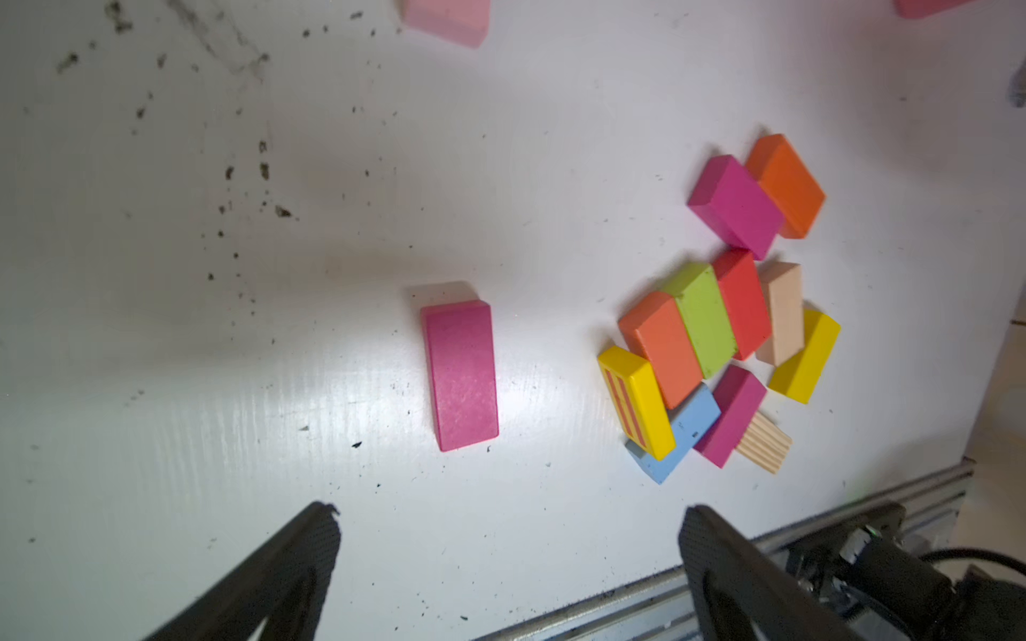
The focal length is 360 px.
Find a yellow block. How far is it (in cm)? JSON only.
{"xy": [628, 375], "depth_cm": 17.7}
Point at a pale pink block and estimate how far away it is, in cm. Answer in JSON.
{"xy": [457, 30], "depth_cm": 13.1}
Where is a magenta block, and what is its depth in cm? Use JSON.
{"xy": [739, 395], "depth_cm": 23.1}
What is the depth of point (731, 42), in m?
0.189
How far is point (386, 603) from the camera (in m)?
0.180
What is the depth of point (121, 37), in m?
0.106
